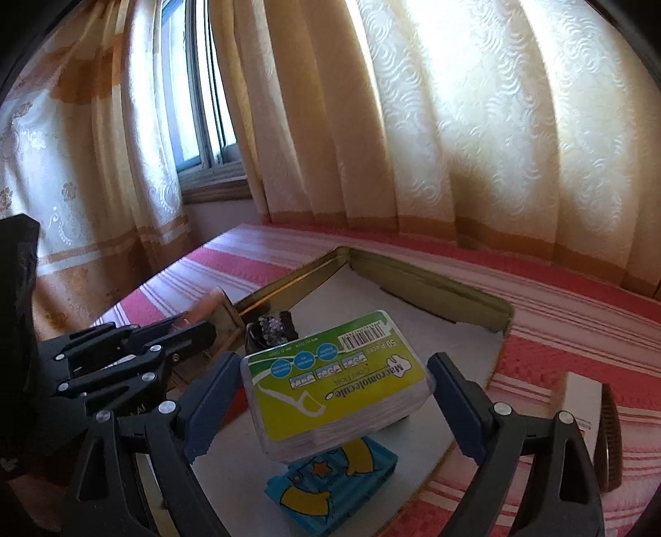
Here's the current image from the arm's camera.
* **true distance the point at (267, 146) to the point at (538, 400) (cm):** 53.3
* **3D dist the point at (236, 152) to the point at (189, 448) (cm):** 84.3
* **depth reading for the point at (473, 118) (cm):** 24.9
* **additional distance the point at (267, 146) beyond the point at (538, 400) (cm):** 27.7
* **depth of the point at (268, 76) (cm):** 31.0
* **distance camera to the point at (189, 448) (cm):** 5.7
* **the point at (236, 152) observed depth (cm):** 69.7
